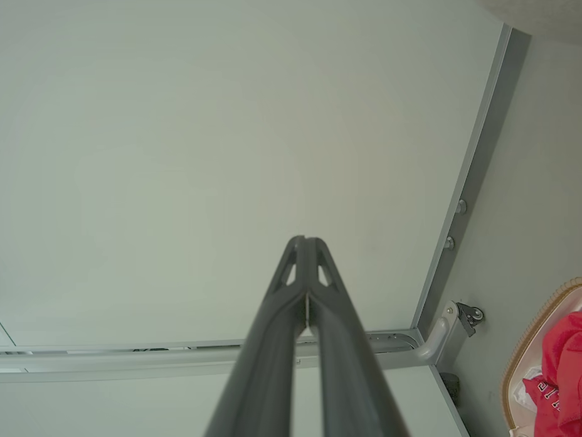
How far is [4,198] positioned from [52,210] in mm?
91

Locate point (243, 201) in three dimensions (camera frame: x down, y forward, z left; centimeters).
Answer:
(-3.7, 67.6, 10.3)

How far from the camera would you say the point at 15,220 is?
0.627m

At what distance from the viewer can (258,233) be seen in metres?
0.719

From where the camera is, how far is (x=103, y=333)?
0.808m

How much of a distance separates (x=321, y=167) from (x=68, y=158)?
0.494m

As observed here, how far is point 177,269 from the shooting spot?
2.408 feet

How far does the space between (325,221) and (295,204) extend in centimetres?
8.6

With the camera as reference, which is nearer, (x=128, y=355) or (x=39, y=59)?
(x=39, y=59)

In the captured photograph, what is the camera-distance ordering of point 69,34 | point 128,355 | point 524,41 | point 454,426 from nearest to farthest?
point 69,34, point 524,41, point 454,426, point 128,355

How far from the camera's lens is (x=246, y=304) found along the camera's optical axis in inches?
31.62

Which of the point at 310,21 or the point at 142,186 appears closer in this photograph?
the point at 310,21

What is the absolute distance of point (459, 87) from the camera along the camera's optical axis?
1.899ft

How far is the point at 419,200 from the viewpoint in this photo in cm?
70.2

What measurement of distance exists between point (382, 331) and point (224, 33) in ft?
2.835

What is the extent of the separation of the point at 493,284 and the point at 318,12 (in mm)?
661

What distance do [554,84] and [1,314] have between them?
129.1 centimetres

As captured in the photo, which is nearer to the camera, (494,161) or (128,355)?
(494,161)

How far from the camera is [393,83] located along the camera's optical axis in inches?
22.45

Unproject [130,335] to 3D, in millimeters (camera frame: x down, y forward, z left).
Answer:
(316, 823, 433)

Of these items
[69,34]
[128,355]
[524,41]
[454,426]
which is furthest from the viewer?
[128,355]

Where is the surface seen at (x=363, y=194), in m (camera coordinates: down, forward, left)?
(-0.052, 0.686, -0.163)

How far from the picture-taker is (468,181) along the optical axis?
29.85 inches
